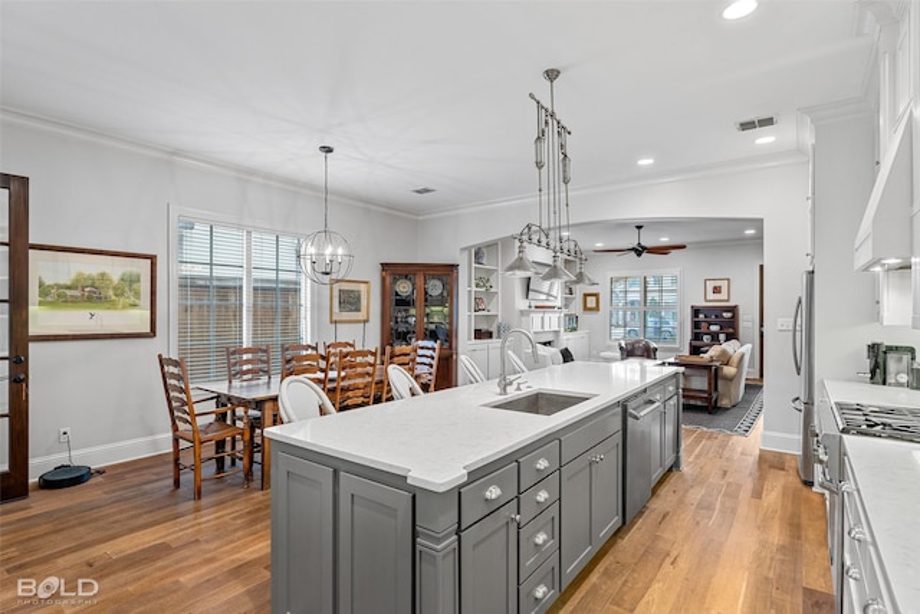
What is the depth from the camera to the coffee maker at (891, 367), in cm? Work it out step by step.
Opposite edges: (868, 362), (915, 362)
True size across the line of sight ~ 30.6 cm
Apparent size = 915 - 868 = 47 px
Focal length ~ 480 px
Distance = focal length * true size / apparent size = 480 * 30.6 / 47 = 312.5 cm
